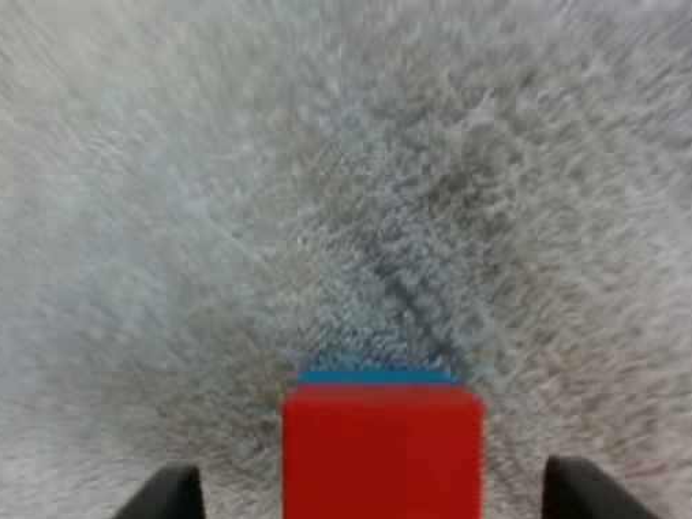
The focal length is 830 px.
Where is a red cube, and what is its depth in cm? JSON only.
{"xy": [384, 493], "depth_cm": 16.3}
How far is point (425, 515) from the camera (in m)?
0.163
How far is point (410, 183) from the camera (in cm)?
23.3
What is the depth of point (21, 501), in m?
0.248
